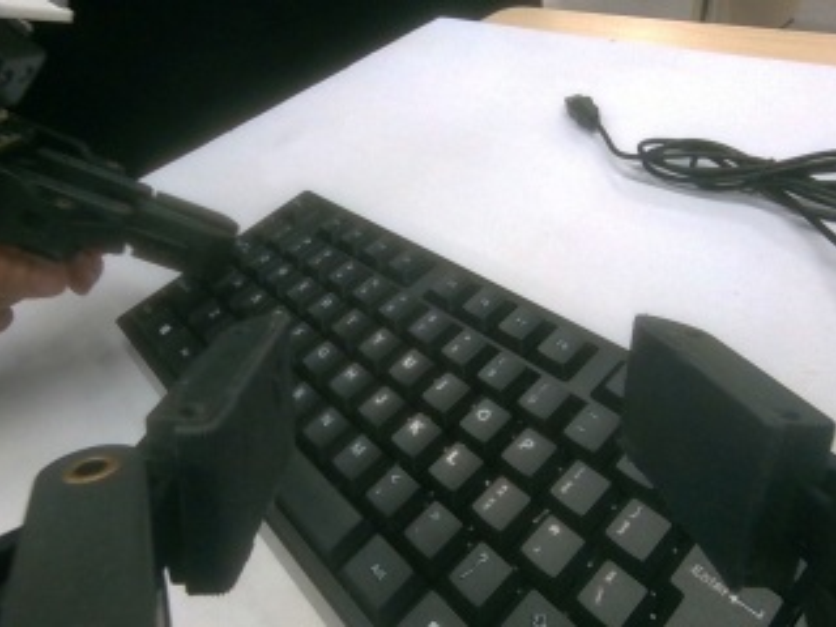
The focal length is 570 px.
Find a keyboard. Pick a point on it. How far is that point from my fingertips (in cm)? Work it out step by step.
Where the fingertips would meet: at (451, 347), depth ≈ 11.2 cm
Keyboard: at (466, 513), depth ≈ 17.2 cm
Ahead = object depth − fingertip depth = 17.2 − 11.2 = 6.0 cm
Right of the fingertips ≈ 0.9 cm
Down from the fingertips ≈ 5.4 cm
Total distance = √(ahead² + right² + down²) = √(6.0² + 0.9² + 5.4²) = 8.1 cm
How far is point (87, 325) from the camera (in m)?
0.317
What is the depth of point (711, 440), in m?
0.079
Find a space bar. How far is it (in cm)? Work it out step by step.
Location: (312, 502)
Opposite edges: (299, 526), (335, 492)
Span in the image = √((335 − 299)² + (526 − 492)²) = 50 px
Physical span ≈ 1.5 cm
Depth = focal length × physical span ÷ span in the image = 570 × 1.5 ÷ 50 = 17.1 cm
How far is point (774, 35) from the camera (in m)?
0.411
